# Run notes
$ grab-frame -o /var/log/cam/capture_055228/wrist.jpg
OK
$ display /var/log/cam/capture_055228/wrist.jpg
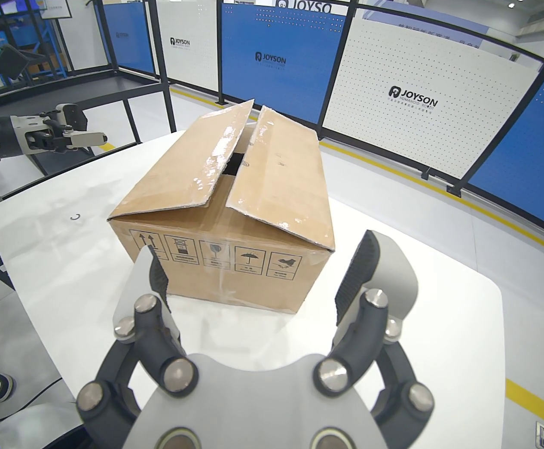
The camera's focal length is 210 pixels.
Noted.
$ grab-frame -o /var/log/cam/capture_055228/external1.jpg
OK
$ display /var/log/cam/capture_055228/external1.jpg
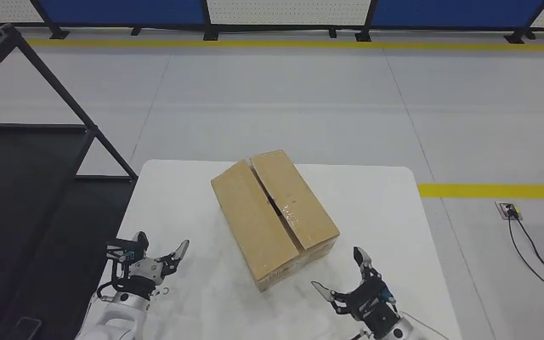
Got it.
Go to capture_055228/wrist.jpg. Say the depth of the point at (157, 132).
2.0 metres.
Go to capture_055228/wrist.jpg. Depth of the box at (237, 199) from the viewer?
0.2 metres.
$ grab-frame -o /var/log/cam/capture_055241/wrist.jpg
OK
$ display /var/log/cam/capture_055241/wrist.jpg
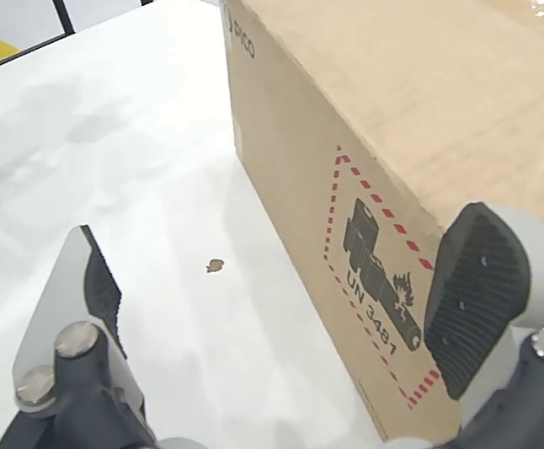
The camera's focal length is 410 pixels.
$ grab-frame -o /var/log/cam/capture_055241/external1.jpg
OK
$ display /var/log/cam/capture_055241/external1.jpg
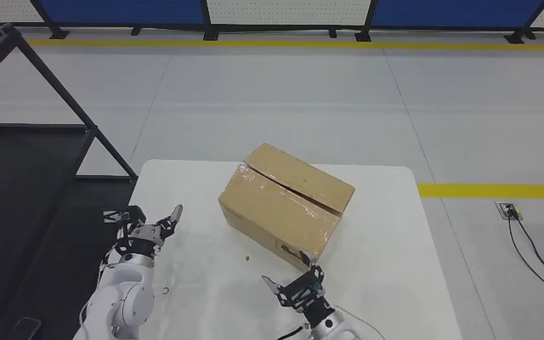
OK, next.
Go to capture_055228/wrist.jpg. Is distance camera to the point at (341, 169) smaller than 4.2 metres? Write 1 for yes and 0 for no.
1
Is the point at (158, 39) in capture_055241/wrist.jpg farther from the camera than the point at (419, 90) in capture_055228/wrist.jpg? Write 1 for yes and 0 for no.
0
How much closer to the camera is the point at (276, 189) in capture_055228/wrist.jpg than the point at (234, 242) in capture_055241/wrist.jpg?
0.1 metres.
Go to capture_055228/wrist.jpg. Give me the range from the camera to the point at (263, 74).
2.4 metres.
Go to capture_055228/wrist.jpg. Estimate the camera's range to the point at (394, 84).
1.8 metres.
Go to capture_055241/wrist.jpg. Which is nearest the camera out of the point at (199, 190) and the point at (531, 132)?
The point at (531, 132).
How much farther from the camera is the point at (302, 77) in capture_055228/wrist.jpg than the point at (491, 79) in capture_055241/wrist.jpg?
2.0 metres.
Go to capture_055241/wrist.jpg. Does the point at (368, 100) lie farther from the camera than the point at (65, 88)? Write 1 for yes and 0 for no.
0
